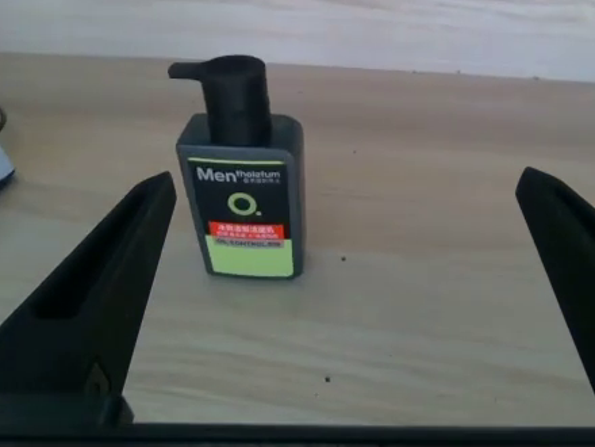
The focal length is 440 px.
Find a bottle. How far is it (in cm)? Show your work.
Position in the image: (240, 142)
Edges: (182, 175), (302, 162)
Apparent size = √((302 − 182)² + (175 − 162)²) = 121 px
True size ≈ 6.1 cm
Depth = focal length × true size ÷ apparent size = 440 × 6.1 ÷ 121 = 22.2 cm
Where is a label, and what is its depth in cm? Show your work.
Position in the image: (240, 187)
Edges: (200, 220), (288, 213)
Apparent size = √((288 − 200)² + (220 − 213)²) = 88 px
True size ≈ 4.9 cm
Depth = focal length × true size ÷ apparent size = 440 × 4.9 ÷ 88 = 24.5 cm
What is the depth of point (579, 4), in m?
0.42
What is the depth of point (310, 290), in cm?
27.9
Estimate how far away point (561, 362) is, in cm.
24.9
